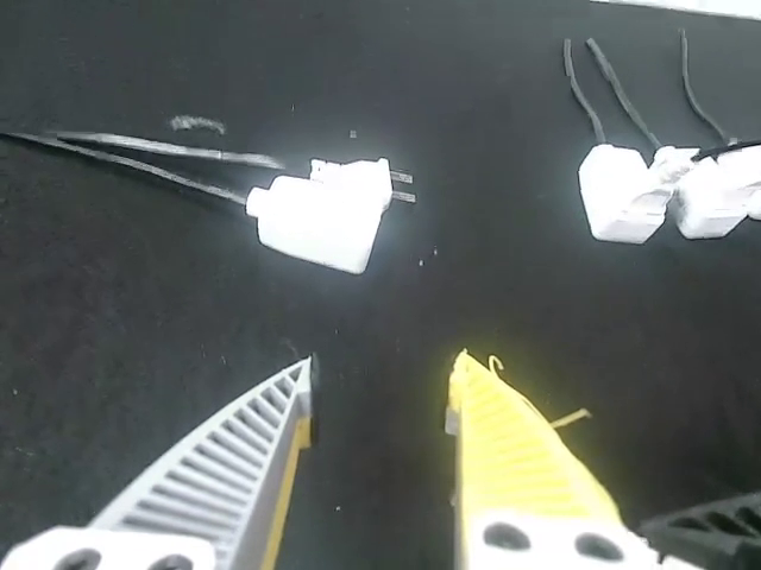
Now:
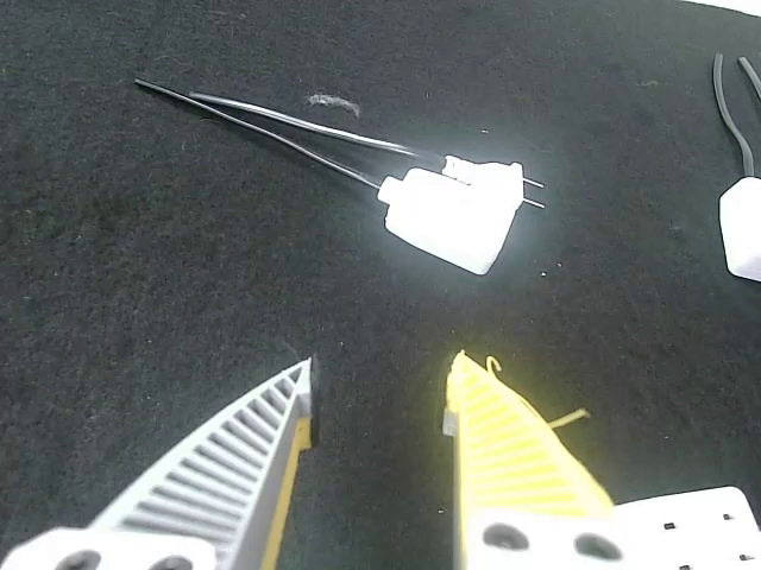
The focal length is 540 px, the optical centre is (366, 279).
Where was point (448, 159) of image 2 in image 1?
[314, 164]
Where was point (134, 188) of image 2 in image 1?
out of view
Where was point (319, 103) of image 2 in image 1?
[182, 128]
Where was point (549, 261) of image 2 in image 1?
[425, 250]
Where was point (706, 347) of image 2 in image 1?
[578, 306]
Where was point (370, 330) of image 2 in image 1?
[251, 341]
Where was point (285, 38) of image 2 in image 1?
[142, 66]
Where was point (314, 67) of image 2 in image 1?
[174, 91]
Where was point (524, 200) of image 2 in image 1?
[394, 192]
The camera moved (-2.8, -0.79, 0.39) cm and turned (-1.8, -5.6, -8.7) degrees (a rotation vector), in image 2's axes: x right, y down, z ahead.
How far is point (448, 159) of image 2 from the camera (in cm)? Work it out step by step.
In image 1: (314, 164)
Lens distortion: small
Without the rotation = (314, 164) rotated by (1.8, 5.6, 8.7) degrees = (386, 144)
Parallax in x = 386 - 448 = -62 px
Pixels from centre = 386 - 366 = 20 px
Depth = (focal length * move right - pixels from centre * move ahead) / parallax = (540 * (-2.8) - 20 * 0.39) / (-62) = (-1512 - 7.8) / (-62) = -1519.8 / (-62) = 24.5 cm
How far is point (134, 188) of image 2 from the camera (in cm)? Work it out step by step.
In image 1: out of view, so can't triangulate
Depth by eye ≈ 22.4 cm
